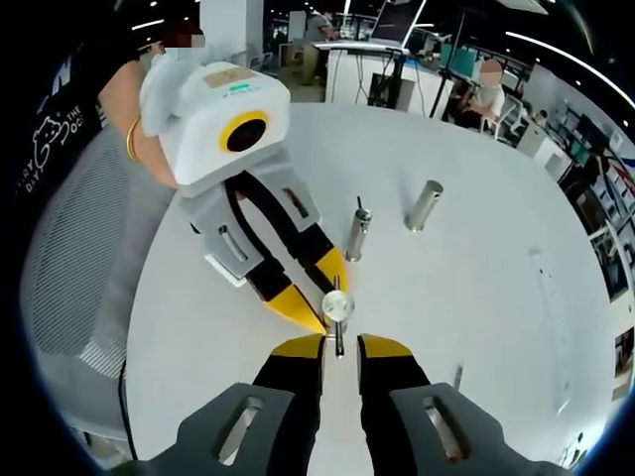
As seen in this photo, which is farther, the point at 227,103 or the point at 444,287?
the point at 444,287

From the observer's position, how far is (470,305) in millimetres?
187

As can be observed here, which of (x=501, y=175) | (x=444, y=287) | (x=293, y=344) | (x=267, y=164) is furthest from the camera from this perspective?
(x=501, y=175)

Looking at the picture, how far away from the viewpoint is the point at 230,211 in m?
0.120

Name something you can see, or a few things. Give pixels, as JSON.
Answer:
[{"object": "thin cotter pin", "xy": [339, 341]}]

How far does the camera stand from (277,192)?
0.139 meters

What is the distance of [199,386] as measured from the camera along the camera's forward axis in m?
0.128

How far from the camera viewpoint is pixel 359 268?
0.681ft

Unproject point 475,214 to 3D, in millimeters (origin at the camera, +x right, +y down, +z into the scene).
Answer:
(224, -42, 266)

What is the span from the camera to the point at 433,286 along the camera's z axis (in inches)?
7.87

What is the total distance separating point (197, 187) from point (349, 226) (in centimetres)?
16.8

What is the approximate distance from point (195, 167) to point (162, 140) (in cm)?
3.5

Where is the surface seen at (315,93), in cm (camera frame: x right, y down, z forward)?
(-21.7, -214.5, 249.2)

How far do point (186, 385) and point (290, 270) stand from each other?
6.33 inches

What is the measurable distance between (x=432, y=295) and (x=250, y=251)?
0.176m

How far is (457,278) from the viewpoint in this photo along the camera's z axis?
20.6 centimetres

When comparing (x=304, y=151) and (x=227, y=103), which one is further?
(x=304, y=151)

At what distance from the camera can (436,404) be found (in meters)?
0.044
